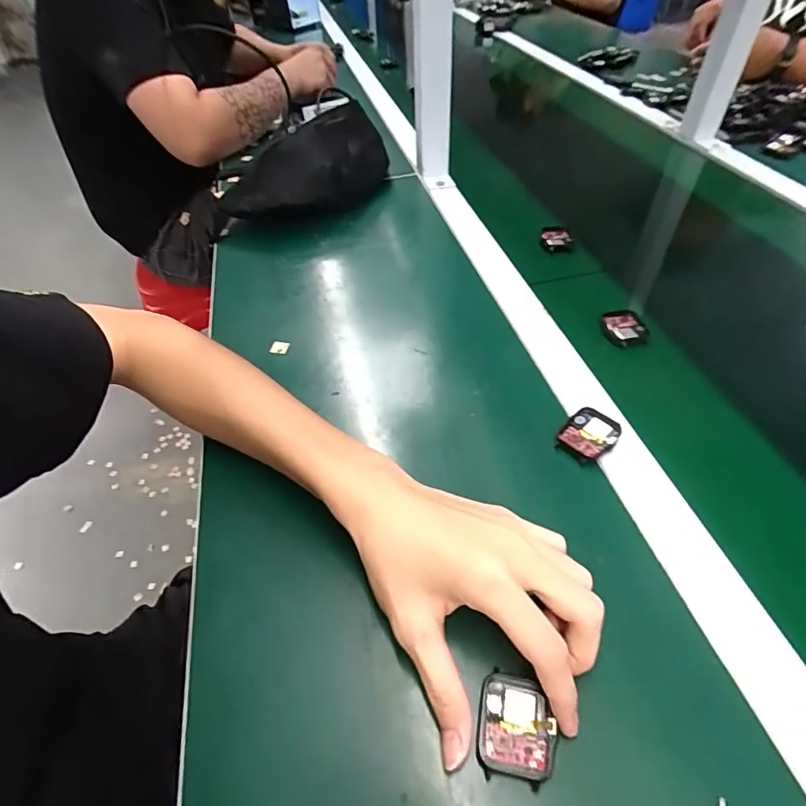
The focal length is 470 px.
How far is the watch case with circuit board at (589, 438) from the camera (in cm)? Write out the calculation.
Opposite edges: (568, 418), (611, 449)
Physical size ≈ 4.1 cm
Size in pixels = √((611 - 568)² + (449 - 418)²) = 53 px
Depth = focal length · physical size / size in pixels = 470 · 4.1 / 53 = 36.4 cm
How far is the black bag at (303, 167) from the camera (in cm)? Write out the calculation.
Opposite edges: (224, 214), (382, 138)
Physical size ≈ 24.2 cm
Size in pixels = √((382 - 224)² + (214 - 138)²) = 175 px
Depth = focal length · physical size / size in pixels = 470 · 24.2 / 175 = 65.0 cm
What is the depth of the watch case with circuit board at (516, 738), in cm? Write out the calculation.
Opposite edges: (532, 681), (533, 789)
Physical size ≈ 5.6 cm
Size in pixels = √((533 - 532)² + (789 - 681)²) = 108 px
Depth = focal length · physical size / size in pixels = 470 · 5.6 / 108 = 24.4 cm
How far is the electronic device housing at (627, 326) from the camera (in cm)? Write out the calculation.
Opposite edges: (601, 328), (647, 329)
Physical size ≈ 4.5 cm
Size in pixels = √((647 - 601)² + (329 - 328)²) = 46 px
Depth = focal length · physical size / size in pixels = 470 · 4.5 / 46 = 46.0 cm
